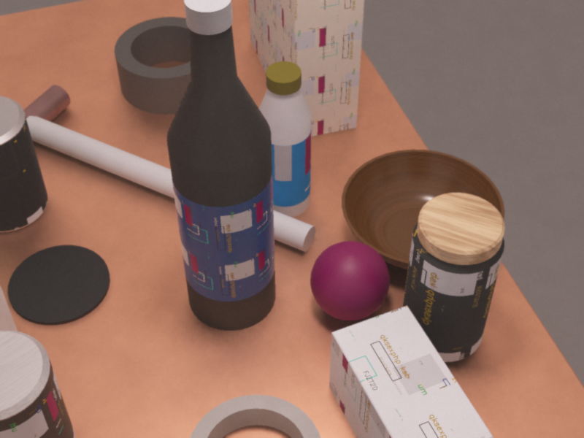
The surface at (284, 31) is at a depth of 0.884 metres.
The real-world distance between the jar at (454, 271) and the ball at (350, 280) is approximately 0.101 metres.
Looking through the camera, the ball at (350, 280) is about 0.733 metres away.
